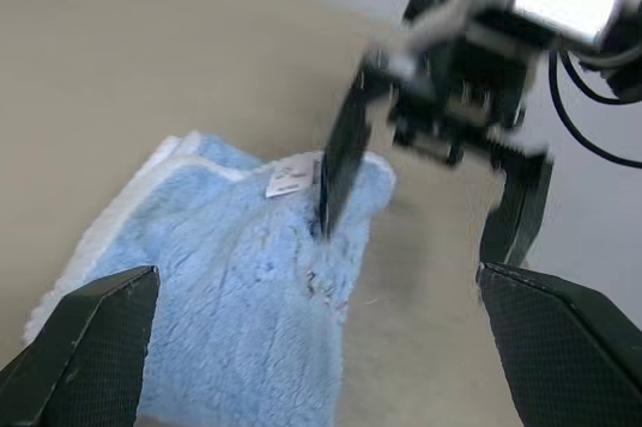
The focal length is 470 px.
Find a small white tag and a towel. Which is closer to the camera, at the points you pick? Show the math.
Small white tag: at (289, 177), depth ≈ 21.2 cm
Towel: at (240, 337), depth ≈ 15.8 cm
Comparison: 15.8 < 21.2
Closer: towel
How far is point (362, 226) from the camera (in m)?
0.217
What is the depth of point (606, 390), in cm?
6.3
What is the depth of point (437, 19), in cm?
18.9
